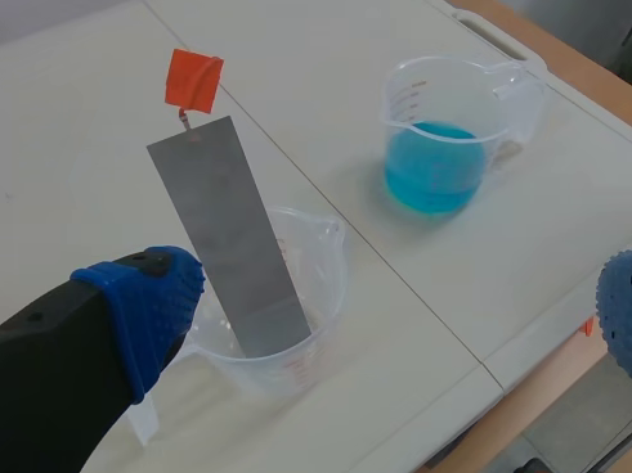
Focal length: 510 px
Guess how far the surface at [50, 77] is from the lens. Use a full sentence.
Measured from the camera, the surface at [50, 77] is 19.2 inches away.
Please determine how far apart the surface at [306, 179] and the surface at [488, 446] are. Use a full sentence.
A string stretched from the surface at [306, 179] to the surface at [488, 446] would measure 12.1 inches.
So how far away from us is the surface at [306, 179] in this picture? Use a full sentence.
The range from the camera to the surface at [306, 179] is 16.2 inches.
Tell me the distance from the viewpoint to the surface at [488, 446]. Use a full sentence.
The surface at [488, 446] appears at a camera distance of 18.4 inches.
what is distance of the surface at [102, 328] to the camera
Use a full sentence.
The distance between the camera and the surface at [102, 328] comes out to 3.4 inches.
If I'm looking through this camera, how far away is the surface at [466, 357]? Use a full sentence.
The estimated depth of the surface at [466, 357] from the camera is 12.6 inches.
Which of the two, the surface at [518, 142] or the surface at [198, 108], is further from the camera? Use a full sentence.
Of the pair the surface at [518, 142] and the surface at [198, 108], the one farther out is the surface at [518, 142].
